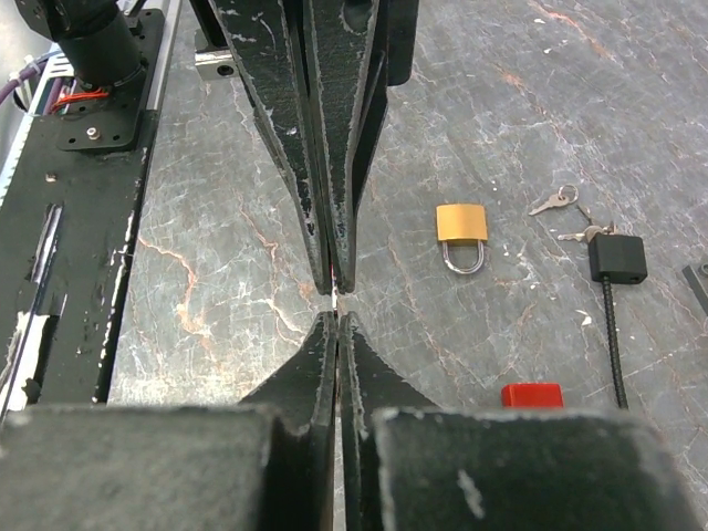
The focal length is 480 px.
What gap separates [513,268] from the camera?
355mm

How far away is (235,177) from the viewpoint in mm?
404

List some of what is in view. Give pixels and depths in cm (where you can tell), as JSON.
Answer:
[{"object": "key", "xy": [333, 300]}, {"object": "small brass padlock", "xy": [460, 235], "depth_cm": 35.5}, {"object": "black cable lock", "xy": [616, 258]}]

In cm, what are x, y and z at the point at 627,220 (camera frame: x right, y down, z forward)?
(21.1, -3.5, 37.2)

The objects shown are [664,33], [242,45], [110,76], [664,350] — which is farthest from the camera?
[664,33]

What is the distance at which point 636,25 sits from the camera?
0.485 meters

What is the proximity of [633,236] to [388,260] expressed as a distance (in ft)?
0.572

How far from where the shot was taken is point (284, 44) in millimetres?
122

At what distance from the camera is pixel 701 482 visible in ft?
0.927

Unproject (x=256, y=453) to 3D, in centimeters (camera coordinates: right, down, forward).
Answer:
(-0.7, 1.3, 3.3)

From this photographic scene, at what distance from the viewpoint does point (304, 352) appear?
0.108 meters

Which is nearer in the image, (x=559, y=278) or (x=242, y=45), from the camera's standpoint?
(x=242, y=45)

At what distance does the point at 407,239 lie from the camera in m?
0.369

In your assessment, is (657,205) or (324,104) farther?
(657,205)

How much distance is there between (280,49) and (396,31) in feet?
0.174

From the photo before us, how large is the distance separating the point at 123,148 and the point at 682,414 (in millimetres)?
468

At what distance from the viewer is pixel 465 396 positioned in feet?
1.018
